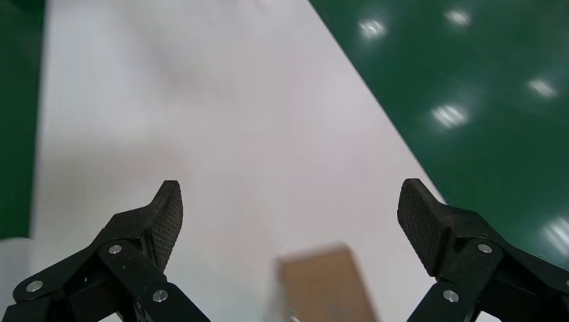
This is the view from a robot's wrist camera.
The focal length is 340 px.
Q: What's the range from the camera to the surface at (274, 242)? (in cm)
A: 48.1
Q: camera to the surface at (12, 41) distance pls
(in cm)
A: 152.6
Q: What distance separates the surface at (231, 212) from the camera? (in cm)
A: 49.9
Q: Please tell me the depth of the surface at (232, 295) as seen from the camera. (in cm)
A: 43.4
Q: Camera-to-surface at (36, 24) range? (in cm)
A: 159.9
